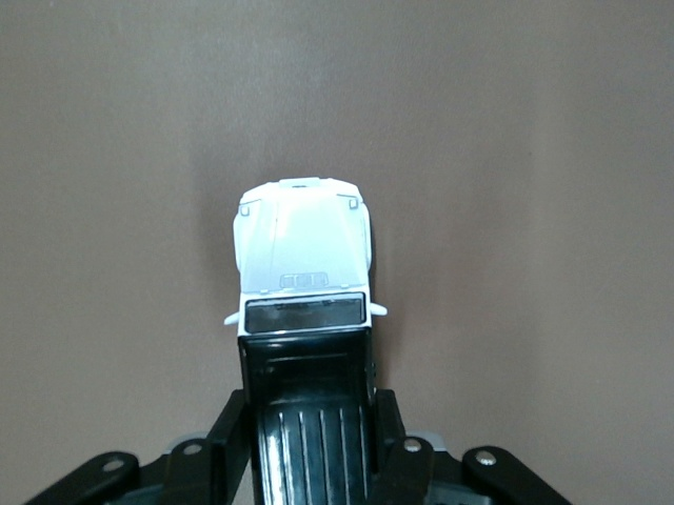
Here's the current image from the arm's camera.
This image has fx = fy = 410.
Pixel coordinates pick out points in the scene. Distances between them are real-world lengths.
A straight line from the point at (367, 62) to the point at (283, 390) would be 13.1 cm long.
The camera sees the point at (514, 46) at a depth of 16.7 cm.
In this image, the depth of the point at (283, 390) is roughly 13.0 cm.
